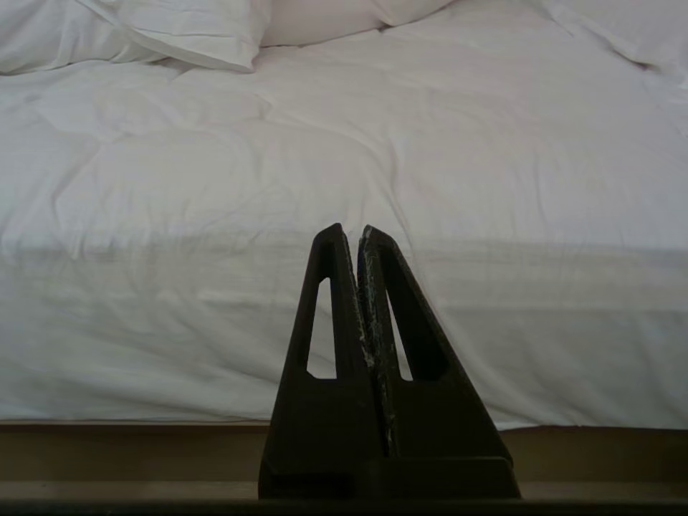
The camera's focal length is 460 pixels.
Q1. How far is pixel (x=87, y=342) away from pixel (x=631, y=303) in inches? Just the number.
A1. 19.7

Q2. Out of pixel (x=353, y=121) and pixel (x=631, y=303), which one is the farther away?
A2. pixel (x=353, y=121)

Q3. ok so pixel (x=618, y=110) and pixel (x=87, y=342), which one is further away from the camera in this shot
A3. pixel (x=618, y=110)

